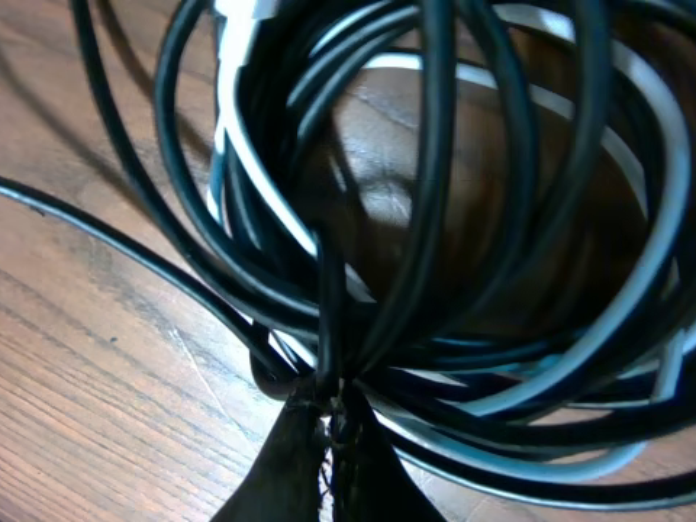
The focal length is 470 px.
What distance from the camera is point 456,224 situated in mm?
108

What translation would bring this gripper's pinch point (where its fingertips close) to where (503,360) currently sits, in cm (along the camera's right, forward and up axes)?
(4.0, 0.9, 1.3)

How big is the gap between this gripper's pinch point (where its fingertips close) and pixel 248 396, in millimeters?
49

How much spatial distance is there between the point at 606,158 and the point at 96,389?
16.1 centimetres

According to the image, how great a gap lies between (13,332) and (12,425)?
1.71 inches

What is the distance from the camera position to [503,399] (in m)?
0.10

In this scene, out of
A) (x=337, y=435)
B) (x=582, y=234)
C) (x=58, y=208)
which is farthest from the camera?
(x=58, y=208)

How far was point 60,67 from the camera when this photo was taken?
118 millimetres

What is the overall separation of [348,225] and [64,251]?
0.09 metres

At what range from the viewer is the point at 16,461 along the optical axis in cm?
17.7

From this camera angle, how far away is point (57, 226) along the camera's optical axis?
0.444 feet

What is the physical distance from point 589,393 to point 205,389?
4.04 inches

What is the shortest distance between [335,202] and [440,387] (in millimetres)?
49

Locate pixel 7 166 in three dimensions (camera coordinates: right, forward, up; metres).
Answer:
(-0.102, 0.133, 0.028)

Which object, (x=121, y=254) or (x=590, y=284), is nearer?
(x=590, y=284)

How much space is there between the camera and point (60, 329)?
148mm

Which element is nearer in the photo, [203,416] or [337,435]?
[337,435]

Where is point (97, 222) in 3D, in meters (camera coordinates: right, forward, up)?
(-0.071, 0.129, 0.011)

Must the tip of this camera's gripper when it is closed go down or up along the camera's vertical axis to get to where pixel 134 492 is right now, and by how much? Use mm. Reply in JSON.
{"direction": "down", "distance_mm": 49}

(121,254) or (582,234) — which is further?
(121,254)

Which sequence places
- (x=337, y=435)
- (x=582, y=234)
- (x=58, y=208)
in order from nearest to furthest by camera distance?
(x=337, y=435) < (x=582, y=234) < (x=58, y=208)

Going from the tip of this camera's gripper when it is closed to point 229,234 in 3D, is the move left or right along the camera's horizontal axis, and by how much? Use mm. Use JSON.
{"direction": "left", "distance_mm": 22}

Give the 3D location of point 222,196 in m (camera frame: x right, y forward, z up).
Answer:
(-0.031, 0.113, 0.016)

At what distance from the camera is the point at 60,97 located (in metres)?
0.12

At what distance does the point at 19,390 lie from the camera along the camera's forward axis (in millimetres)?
163

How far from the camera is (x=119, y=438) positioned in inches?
6.22

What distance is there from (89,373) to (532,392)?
0.14 metres
